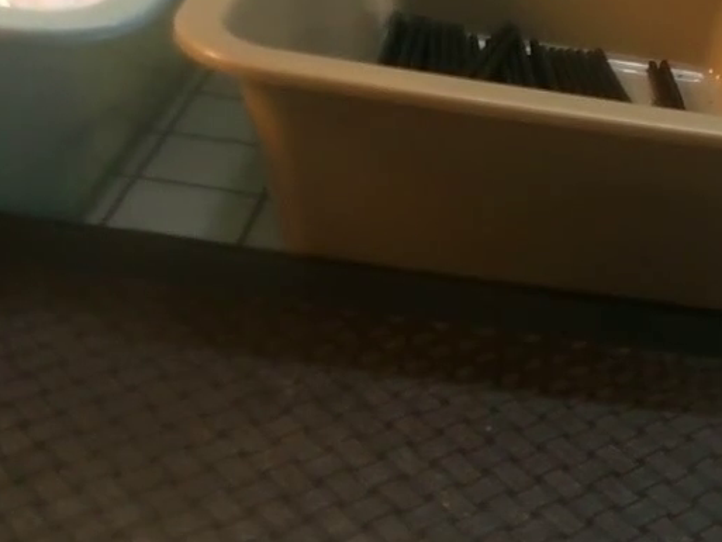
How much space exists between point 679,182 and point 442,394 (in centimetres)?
9.6

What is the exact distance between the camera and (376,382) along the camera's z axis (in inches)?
15.32

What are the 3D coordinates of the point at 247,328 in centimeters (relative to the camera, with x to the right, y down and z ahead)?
(-3.5, 1.8, 41.0)

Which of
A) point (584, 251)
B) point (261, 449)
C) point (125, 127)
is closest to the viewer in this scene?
point (261, 449)

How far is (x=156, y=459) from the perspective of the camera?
0.36m

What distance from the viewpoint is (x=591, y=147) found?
1.215ft

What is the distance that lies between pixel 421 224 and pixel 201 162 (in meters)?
0.13

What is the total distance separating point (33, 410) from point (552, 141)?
0.538ft

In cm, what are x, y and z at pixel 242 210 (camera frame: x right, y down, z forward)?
(-4.2, -2.2, 48.2)

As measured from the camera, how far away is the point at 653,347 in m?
0.41

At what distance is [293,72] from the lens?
1.207 feet

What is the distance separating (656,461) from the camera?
0.36 metres

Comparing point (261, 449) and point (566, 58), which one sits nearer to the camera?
point (261, 449)

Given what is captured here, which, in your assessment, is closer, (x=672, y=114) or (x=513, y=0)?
(x=672, y=114)

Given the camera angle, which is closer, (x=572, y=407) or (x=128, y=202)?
(x=572, y=407)

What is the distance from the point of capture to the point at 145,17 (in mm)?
396

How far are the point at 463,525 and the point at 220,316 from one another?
119 millimetres

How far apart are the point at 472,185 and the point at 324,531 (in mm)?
119

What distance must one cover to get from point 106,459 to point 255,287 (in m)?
0.09

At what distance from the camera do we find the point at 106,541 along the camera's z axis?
328 millimetres

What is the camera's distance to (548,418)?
0.38 meters

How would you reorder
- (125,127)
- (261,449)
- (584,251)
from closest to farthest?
(261,449) → (584,251) → (125,127)

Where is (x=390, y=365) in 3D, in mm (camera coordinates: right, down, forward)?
(9, 29, 397)
